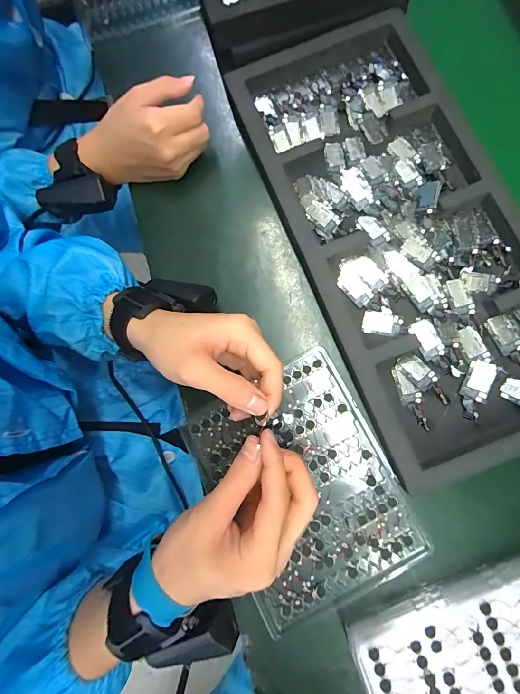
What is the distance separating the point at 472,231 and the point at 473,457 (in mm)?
224

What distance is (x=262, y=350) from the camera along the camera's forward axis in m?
0.263

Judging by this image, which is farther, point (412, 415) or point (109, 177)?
point (109, 177)

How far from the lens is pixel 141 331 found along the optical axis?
0.281 meters

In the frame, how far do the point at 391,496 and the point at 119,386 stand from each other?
34.6 centimetres

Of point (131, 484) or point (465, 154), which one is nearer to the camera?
point (465, 154)

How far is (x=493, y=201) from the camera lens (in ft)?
1.038

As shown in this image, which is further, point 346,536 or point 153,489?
point 153,489

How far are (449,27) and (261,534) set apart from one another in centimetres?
66.7

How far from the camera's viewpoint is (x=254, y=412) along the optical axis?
0.250 metres

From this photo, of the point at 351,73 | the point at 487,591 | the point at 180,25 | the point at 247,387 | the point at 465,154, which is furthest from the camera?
the point at 180,25

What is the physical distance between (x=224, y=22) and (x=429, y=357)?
0.429 metres

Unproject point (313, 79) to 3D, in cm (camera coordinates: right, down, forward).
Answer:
(6.7, -32.2, 37.2)

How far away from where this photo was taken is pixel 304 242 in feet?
1.130

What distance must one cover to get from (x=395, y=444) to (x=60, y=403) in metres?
0.317

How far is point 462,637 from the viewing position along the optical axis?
285 mm

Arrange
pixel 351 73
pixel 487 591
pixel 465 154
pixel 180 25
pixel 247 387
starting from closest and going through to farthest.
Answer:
pixel 247 387 < pixel 487 591 < pixel 465 154 < pixel 351 73 < pixel 180 25

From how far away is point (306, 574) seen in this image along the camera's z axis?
0.333 m

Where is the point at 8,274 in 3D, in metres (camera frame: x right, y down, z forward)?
(-0.224, -0.069, 0.320)

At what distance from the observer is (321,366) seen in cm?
34.8

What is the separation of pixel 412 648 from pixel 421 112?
50.8 centimetres

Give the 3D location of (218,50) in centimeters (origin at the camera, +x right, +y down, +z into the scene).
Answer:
(-4.5, -34.8, 37.0)

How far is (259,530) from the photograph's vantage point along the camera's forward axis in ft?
0.743
